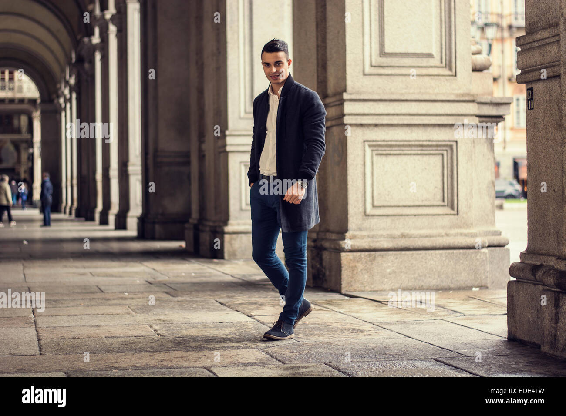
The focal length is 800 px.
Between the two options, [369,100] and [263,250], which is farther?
[369,100]

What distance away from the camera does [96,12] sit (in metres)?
24.8

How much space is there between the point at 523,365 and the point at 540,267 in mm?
709

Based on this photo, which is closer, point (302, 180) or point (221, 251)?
point (302, 180)

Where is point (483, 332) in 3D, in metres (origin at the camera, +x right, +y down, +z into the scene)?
(1.31, 0.81, 5.25)

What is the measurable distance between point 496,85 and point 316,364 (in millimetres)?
52187

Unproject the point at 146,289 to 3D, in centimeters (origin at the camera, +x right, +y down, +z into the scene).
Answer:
(-136, 80, 797)

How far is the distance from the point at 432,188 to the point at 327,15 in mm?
1982

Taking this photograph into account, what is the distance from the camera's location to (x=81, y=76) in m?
31.9

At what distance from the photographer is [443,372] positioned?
408cm

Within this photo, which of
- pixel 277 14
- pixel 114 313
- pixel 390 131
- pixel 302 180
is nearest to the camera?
pixel 302 180

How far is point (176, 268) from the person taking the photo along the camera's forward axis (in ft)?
33.3

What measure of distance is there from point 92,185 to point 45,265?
17.7m

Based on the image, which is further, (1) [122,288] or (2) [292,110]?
(1) [122,288]

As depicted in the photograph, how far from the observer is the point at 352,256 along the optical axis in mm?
7359

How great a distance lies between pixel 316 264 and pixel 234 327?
2470 mm

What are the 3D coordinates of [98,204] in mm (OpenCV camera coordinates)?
(-6225, -125, 27094)

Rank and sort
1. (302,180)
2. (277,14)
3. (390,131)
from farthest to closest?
1. (277,14)
2. (390,131)
3. (302,180)

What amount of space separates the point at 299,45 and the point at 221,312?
132 inches

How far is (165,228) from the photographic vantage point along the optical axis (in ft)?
53.0

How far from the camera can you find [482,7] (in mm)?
53938

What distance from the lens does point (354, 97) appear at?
7523 mm

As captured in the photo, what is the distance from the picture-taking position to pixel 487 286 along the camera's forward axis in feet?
24.7
